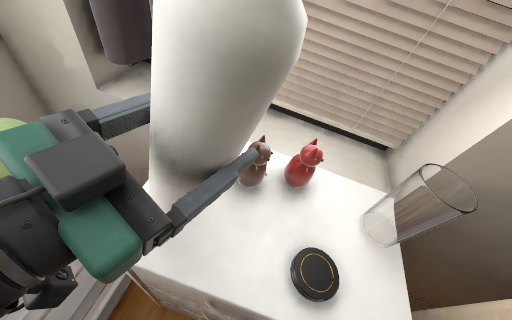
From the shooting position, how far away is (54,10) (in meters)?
0.46

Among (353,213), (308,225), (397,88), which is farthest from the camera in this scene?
(397,88)

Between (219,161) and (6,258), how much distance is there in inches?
5.00

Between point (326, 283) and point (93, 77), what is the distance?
70.6 centimetres

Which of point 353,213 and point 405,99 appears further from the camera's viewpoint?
point 405,99

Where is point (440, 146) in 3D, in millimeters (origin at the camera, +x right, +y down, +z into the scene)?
(413, -30, 488)

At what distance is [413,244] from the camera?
0.69 m

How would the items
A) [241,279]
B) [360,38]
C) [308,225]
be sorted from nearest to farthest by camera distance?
[241,279], [308,225], [360,38]

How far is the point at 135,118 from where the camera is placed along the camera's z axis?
196mm

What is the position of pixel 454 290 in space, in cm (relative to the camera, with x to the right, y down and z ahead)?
(75.0, 49.3, 82.3)

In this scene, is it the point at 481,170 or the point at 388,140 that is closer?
the point at 481,170

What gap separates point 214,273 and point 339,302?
192 mm

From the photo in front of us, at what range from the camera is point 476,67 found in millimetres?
445

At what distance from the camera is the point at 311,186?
45.5 centimetres

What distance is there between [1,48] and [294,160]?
796 mm

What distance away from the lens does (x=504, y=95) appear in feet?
1.27

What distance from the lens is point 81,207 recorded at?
12.7 cm

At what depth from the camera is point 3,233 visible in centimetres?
10.4

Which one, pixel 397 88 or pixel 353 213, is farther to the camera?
pixel 397 88

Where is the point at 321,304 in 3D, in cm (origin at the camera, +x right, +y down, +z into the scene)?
(9.6, 21.2, 32.0)

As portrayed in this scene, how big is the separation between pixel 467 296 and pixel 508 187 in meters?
0.66

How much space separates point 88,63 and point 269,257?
0.62 m

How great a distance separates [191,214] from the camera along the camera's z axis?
16.2cm
